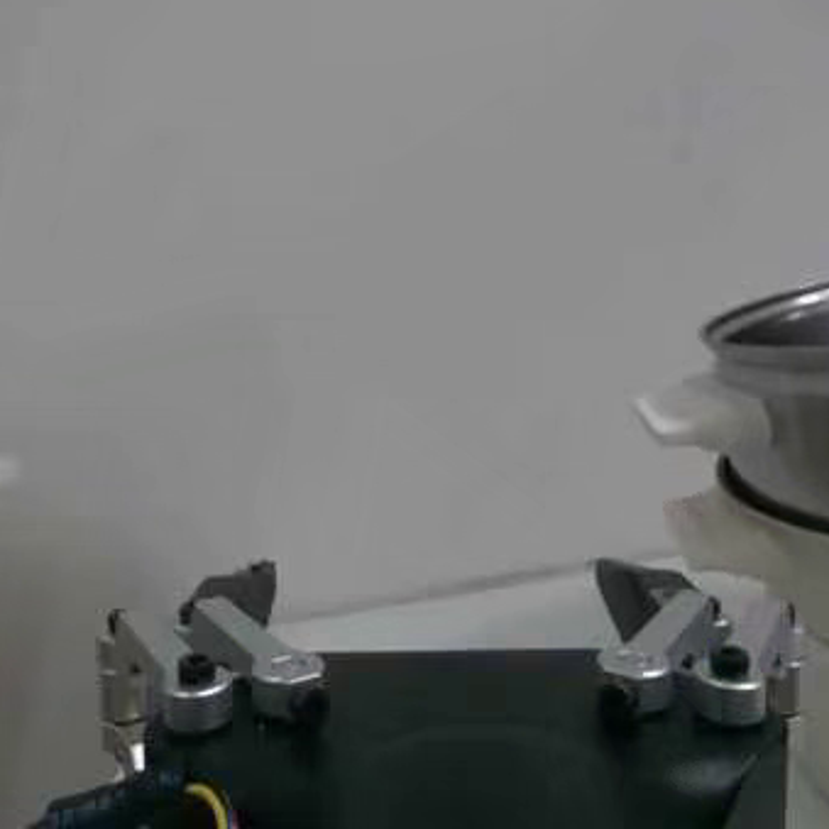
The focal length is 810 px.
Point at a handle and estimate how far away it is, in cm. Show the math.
Position in the image: (700, 414)
Opposite edges: (639, 413), (766, 413)
Size in pixels = 766 - 639 = 127 px
True size: about 5.8 cm
Depth = focal length * true size / size in pixels = 810 * 5.8 / 127 = 37.0 cm
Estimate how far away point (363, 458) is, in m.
0.713
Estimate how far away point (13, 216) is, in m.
0.723
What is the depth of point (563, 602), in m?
0.644
